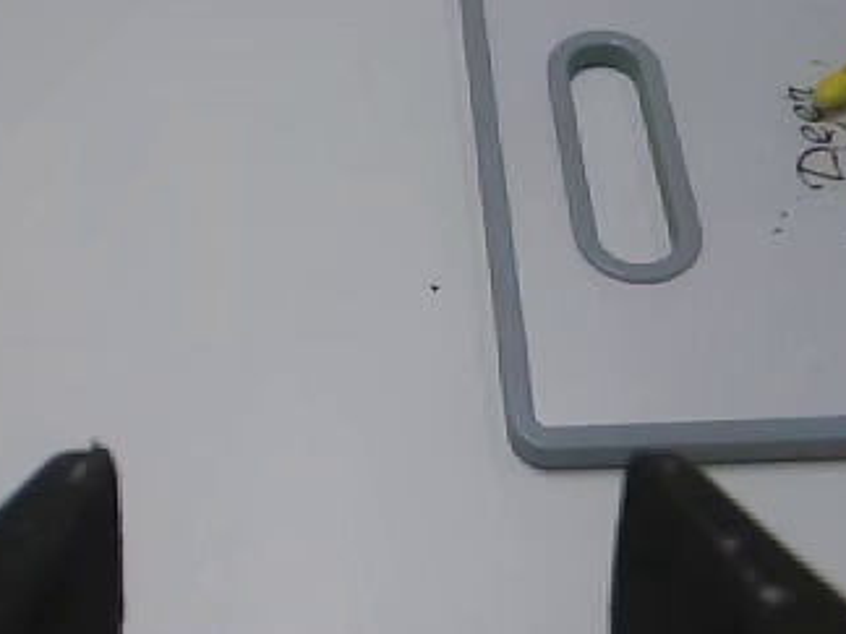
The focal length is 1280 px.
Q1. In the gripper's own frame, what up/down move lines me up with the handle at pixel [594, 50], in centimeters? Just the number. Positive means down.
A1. 4

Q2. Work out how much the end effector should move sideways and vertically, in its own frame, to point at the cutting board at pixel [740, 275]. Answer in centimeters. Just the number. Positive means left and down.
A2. (-12, 9)

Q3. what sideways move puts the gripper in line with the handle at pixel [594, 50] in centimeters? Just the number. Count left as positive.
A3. -9

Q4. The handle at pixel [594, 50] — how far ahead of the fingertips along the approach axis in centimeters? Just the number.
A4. 36

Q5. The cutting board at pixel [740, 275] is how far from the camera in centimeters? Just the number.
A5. 40

